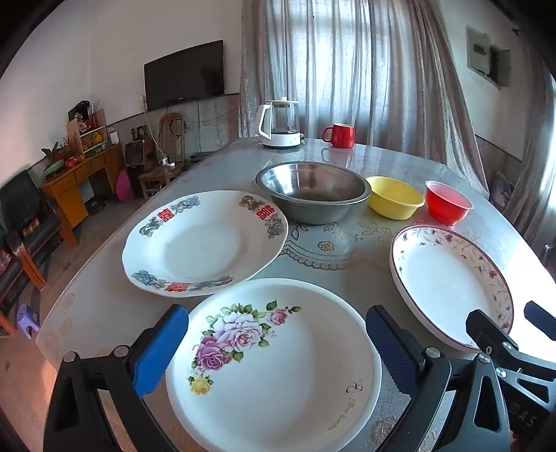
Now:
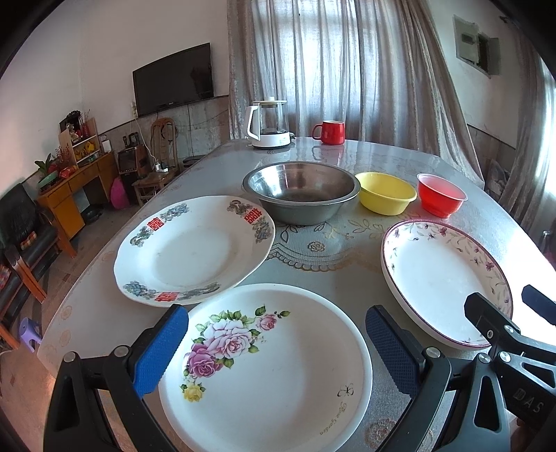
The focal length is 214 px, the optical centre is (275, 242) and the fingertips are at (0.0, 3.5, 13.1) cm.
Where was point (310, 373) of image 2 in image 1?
[319, 369]
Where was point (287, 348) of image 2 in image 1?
[297, 344]
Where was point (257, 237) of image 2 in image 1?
[270, 233]
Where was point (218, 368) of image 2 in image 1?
[227, 361]
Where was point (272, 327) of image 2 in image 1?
[283, 322]
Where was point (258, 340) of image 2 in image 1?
[269, 334]
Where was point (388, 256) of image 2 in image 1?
[396, 258]
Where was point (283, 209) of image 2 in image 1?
[295, 207]
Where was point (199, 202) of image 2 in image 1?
[211, 196]
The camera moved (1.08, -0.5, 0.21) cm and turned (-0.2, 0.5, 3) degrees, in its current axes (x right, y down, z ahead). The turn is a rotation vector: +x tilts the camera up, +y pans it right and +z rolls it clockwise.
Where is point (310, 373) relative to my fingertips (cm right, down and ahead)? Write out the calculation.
In image 1: (319, 369)
Lens distortion: too large to triangulate
Depth by eye ≈ 13.7 cm
Right of the camera ≈ 2.6 cm
Down from the camera ≈ 9.9 cm
Offset = (right, down, depth) - fingertips = (2.6, 9.9, 13.7) - (0.0, 3.5, 13.1) = (2.6, 6.4, 0.6) cm
If I closed now, would that point be between the fingertips? no
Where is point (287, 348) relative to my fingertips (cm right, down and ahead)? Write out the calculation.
In image 1: (297, 344)
Lens distortion: too large to triangulate
Depth by eye ≈ 15.4 cm
Right of the camera ≈ 0.9 cm
Down from the camera ≈ 8.4 cm
Offset = (right, down, depth) - fingertips = (0.9, 8.4, 15.4) - (0.0, 3.5, 13.1) = (0.9, 4.9, 2.3) cm
If I closed now, would that point be between the fingertips? no
